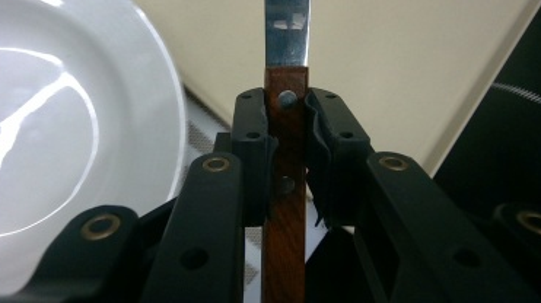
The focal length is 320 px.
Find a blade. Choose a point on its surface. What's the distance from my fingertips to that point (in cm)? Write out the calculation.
Where the fingertips would meet: at (292, 134), depth: about 11.2 cm
Blade: at (283, 6), depth: about 9.0 cm
Ahead = object depth - fingertip depth = 9.0 - 11.2 = -2.2 cm
Right of the fingertips: about -0.4 cm
Down from the fingertips: about -3.7 cm
Straight-line distance = sqrt(ahead^2 + right^2 + down^2) = sqrt((-2.2)^2 + (-0.4)^2 + (-3.7)^2) = 4.3 cm
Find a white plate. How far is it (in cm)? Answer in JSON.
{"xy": [69, 102], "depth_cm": 18.7}
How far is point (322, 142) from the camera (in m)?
0.082
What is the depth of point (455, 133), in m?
0.252
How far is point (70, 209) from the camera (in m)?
0.179
